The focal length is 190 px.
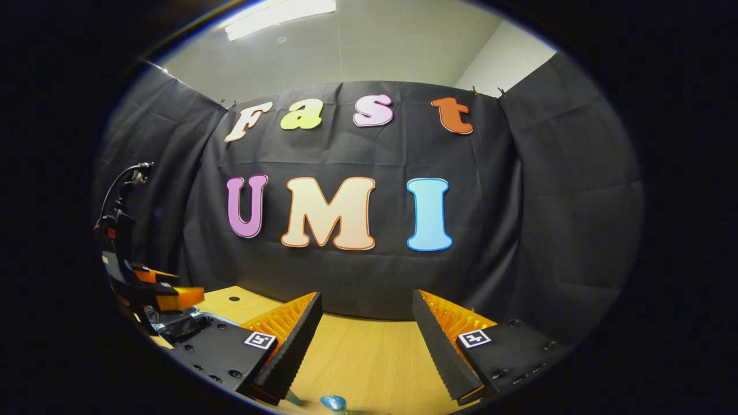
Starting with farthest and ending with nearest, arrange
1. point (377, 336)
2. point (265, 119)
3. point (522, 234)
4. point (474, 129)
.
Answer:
point (265, 119) → point (474, 129) → point (522, 234) → point (377, 336)

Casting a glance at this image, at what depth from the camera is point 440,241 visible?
62.3cm

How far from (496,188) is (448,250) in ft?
1.195

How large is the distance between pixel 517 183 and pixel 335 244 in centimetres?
82.4

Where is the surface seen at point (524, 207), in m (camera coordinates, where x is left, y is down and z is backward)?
(-0.671, -0.023, -0.589)

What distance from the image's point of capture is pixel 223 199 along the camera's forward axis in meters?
0.697

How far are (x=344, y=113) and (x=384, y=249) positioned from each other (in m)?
0.714

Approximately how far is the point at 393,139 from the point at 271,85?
2129 mm

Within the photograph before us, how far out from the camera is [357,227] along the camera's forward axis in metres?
0.646

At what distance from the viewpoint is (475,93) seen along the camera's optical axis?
0.737 m

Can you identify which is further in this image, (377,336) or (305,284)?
(305,284)

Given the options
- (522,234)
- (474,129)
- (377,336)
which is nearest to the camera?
(377,336)

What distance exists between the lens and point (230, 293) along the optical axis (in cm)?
61.3

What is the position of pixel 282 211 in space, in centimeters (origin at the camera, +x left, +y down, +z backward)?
(34.5, -0.3, -67.2)

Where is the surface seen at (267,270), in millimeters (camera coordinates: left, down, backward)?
(429, 281, -657)

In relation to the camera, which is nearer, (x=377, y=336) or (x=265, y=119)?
(x=377, y=336)

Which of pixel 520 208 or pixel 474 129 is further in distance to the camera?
pixel 474 129

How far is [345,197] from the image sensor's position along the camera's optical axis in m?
0.672

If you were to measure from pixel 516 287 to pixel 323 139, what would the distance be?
1.132 m

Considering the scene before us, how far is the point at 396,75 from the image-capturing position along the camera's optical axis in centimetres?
162.8

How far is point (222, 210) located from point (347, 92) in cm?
93.6

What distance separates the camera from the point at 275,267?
0.655 meters

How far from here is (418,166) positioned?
2.243ft
